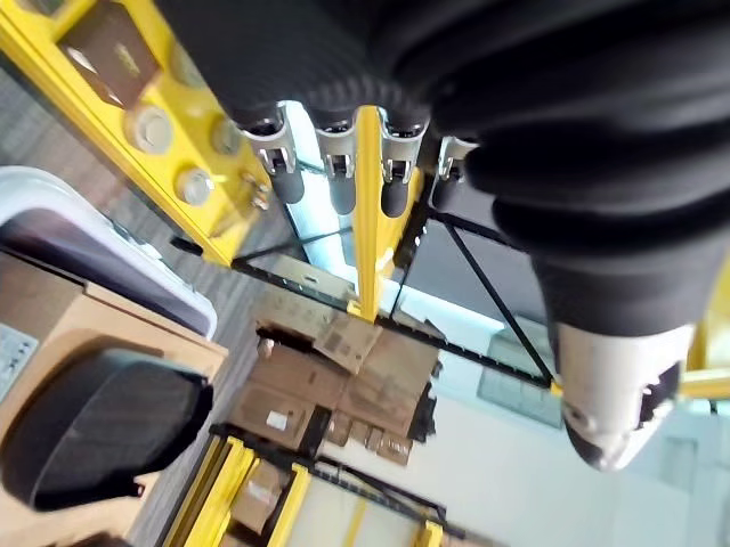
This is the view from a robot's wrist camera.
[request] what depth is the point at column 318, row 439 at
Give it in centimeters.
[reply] I'd say 176 cm.
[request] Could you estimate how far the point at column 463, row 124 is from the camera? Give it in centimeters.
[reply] Depth: 6 cm.
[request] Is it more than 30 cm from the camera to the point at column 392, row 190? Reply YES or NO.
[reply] NO
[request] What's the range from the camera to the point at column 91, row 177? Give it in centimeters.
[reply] The camera is 82 cm from the point at column 91, row 177.
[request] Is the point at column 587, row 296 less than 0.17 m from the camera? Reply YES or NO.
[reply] YES
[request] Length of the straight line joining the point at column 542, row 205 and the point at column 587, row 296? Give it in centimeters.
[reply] Around 2 cm, point to point.
